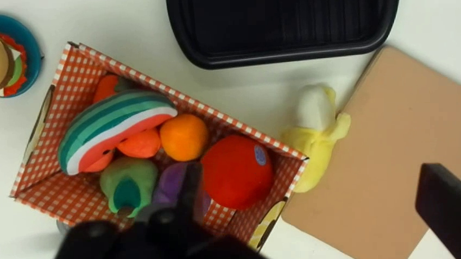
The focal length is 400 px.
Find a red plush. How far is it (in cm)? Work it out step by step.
Pixel: (238, 171)
Edges: (218, 141), (255, 202)
Size in pixels = √((255 - 218)² + (202 - 141)²) = 71 px
Physical size ≈ 7.7 cm
Depth = focal length × physical size / size in pixels = 400 × 7.7 / 71 = 43.4 cm
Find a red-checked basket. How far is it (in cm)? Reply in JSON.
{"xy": [64, 196], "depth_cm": 44.0}
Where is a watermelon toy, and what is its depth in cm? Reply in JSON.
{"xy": [134, 110], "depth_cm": 39.9}
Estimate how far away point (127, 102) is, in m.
0.400
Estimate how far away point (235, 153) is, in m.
0.414
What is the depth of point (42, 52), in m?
0.480
